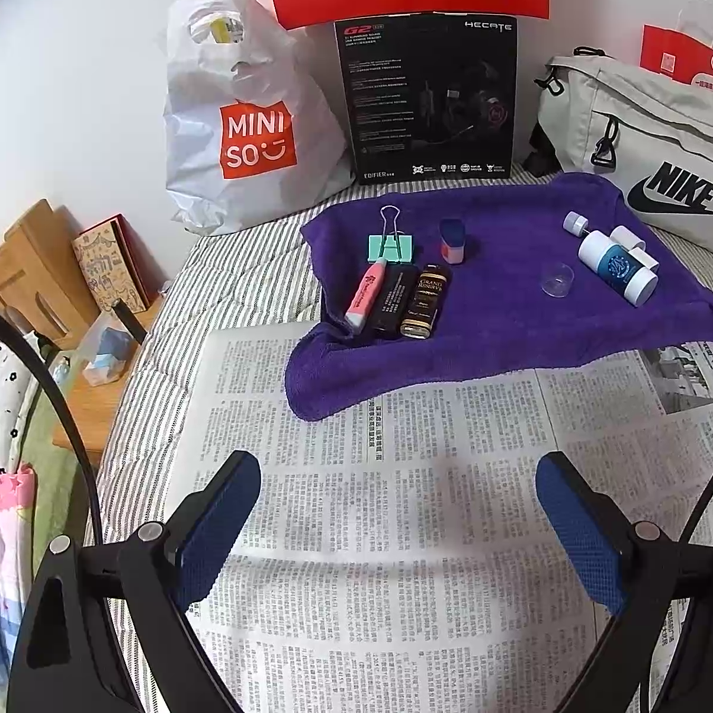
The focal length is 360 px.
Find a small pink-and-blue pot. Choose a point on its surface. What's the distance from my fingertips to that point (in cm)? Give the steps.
Where the fingertips would meet: at (397, 449), depth ≈ 13.1 cm
Small pink-and-blue pot: at (453, 243), depth ≈ 30.4 cm
Forward = object depth - fingertip depth = 30.4 - 13.1 = 17.3 cm
Right of the fingertips ≈ 4.8 cm
Down from the fingertips ≈ -13.1 cm
Distance = √(forward² + right² + down²) = √(17.3² + 4.8² + (-13.1)²) = 22.2 cm
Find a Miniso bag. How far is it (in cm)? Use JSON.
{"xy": [238, 121], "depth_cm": 30.1}
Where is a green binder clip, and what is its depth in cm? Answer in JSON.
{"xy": [391, 246], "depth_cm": 32.8}
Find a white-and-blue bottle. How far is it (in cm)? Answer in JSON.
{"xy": [617, 266], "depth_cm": 27.0}
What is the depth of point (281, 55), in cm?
25.1
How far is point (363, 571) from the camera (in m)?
0.176
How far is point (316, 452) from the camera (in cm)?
23.0
